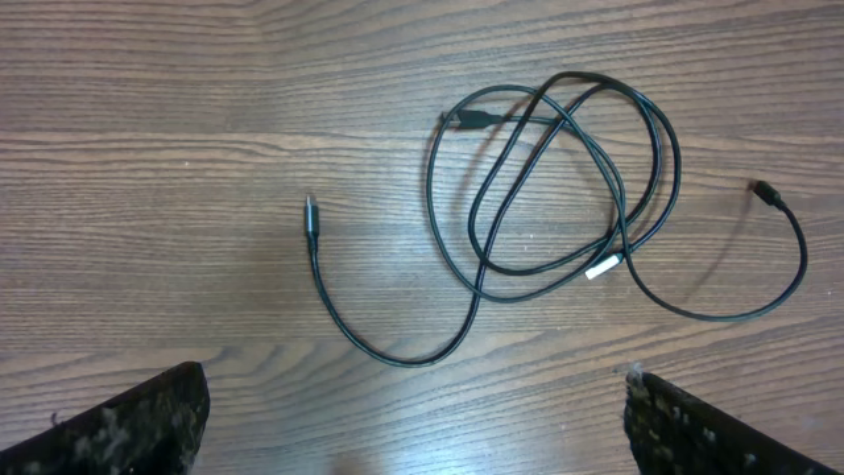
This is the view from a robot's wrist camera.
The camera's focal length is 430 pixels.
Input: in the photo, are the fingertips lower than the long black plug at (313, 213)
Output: yep
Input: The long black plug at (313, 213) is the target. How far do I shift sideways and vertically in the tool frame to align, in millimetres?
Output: 84 left / 56 down
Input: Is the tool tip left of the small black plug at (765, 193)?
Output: yep
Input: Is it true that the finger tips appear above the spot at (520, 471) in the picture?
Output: yep
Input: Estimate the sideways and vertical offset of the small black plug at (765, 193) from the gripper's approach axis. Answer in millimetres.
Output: 301 right / 57 down
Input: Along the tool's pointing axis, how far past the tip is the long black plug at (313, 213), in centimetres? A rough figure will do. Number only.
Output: 23
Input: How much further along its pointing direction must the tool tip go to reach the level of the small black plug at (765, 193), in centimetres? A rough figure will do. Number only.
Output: 28
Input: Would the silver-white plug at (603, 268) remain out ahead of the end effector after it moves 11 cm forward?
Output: yep
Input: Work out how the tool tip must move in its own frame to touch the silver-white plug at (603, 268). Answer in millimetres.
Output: 150 right / 108 down / 239 forward
